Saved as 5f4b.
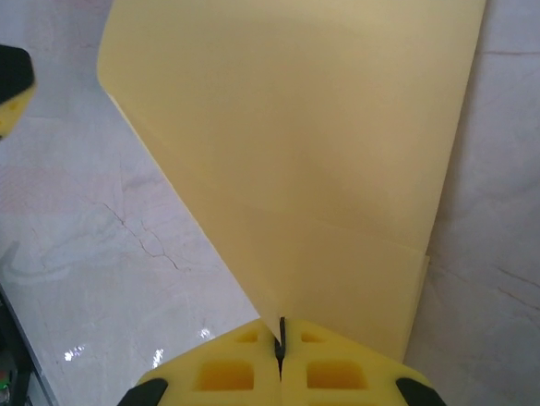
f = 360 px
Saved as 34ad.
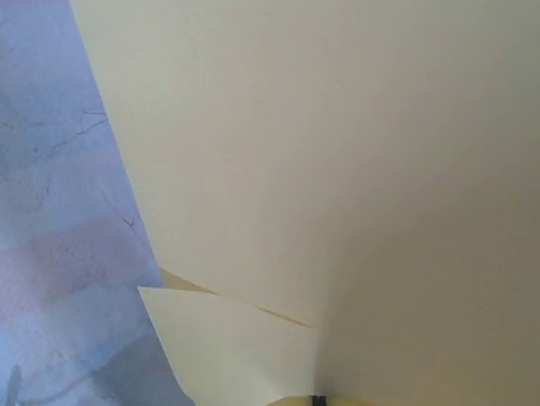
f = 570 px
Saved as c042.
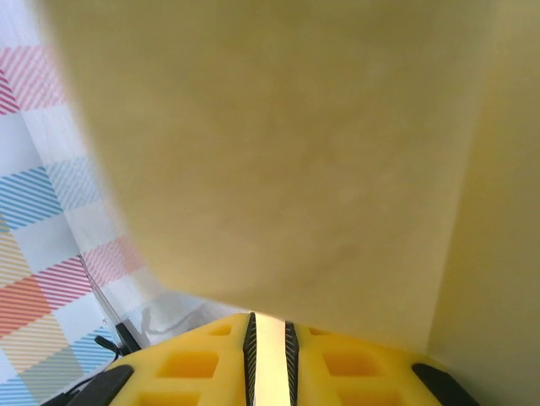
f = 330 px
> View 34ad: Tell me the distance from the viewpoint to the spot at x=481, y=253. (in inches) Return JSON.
{"estimate_in": 2.4}
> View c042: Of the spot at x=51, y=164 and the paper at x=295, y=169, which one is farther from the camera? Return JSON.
{"estimate": "spot at x=51, y=164"}
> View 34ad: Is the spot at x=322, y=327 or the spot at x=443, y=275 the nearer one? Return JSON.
{"estimate": "spot at x=443, y=275"}
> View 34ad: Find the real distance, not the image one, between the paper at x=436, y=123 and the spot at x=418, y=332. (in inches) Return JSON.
{"estimate_in": 1.1}
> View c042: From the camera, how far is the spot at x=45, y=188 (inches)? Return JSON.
{"estimate_in": 21.5}
